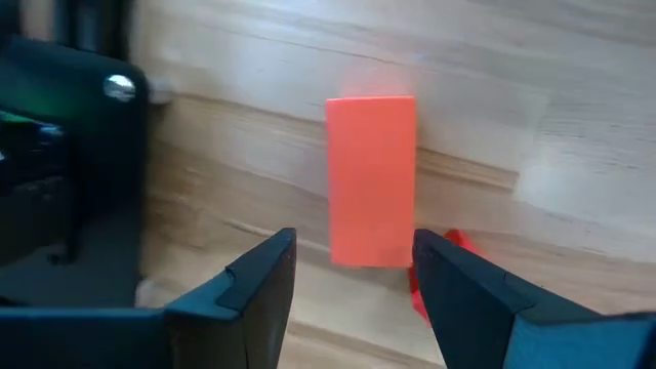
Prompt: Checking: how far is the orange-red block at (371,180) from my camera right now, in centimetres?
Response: 10.9 centimetres

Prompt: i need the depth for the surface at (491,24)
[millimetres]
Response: 115 millimetres

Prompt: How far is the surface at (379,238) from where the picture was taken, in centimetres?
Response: 11.3 centimetres

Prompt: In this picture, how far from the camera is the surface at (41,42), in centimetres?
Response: 12.3 centimetres

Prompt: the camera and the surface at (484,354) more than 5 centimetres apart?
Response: Yes

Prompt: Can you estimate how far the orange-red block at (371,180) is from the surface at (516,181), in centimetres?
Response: 6.2 centimetres

